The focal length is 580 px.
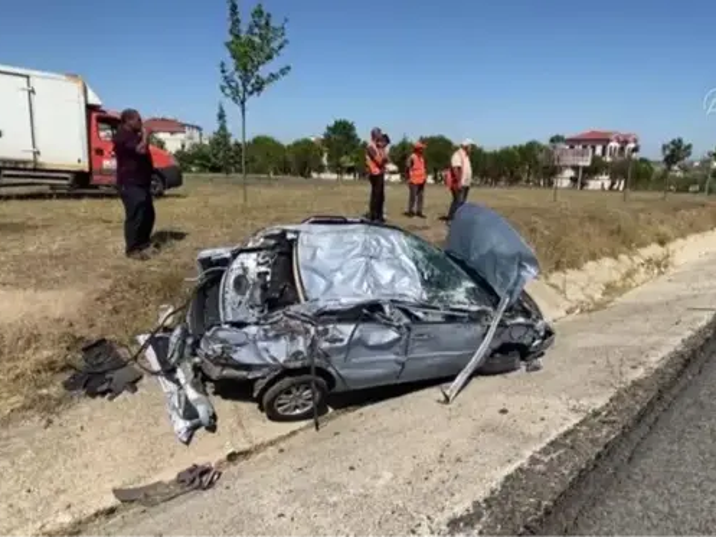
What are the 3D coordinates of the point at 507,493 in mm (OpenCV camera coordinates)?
(982, 1471, 3736)

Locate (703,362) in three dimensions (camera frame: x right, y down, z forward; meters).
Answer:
(3.85, 1.04, 6.29)

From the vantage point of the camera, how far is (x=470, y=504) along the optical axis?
3.63m

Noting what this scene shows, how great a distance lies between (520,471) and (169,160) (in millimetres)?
14825

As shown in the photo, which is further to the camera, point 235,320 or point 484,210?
point 484,210

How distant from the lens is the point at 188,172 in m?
45.7

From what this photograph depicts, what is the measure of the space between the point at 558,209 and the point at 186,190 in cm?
1320

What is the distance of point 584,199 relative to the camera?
28436mm

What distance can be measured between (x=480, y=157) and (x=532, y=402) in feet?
167

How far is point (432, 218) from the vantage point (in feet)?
45.0

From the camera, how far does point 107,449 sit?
14.8 ft

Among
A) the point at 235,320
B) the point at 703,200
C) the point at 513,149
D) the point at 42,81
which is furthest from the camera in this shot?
the point at 513,149

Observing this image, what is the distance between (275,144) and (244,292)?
50621mm

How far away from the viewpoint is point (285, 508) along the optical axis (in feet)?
12.1

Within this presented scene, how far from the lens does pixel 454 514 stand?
11.6 feet

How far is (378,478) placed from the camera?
13.1 feet

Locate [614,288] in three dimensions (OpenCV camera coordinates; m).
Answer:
(5.60, 0.44, 12.38)

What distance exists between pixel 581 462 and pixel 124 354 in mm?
4398

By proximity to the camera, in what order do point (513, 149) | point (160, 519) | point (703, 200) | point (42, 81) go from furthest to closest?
point (513, 149) → point (703, 200) → point (42, 81) → point (160, 519)

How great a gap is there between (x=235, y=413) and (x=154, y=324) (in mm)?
1950

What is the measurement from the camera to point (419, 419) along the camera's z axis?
16.2ft

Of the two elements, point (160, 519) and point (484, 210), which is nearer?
point (160, 519)
